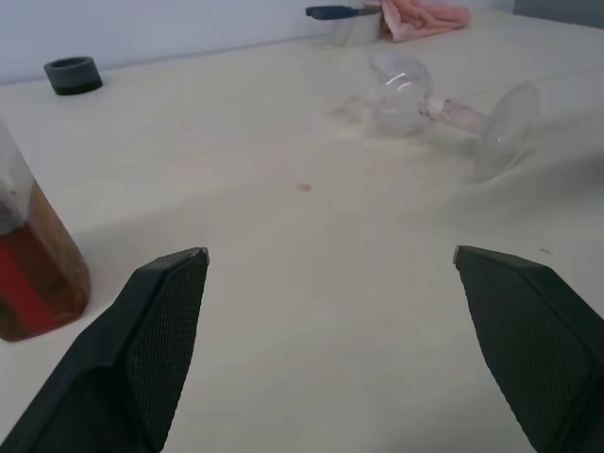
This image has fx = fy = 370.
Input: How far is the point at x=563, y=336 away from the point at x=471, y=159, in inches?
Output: 10.5 in.
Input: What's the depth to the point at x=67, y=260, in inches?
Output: 7.9 in.
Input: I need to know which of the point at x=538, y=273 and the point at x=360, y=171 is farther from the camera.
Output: The point at x=360, y=171.
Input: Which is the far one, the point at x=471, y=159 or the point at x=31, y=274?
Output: The point at x=471, y=159.
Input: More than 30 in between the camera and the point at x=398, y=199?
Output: No.
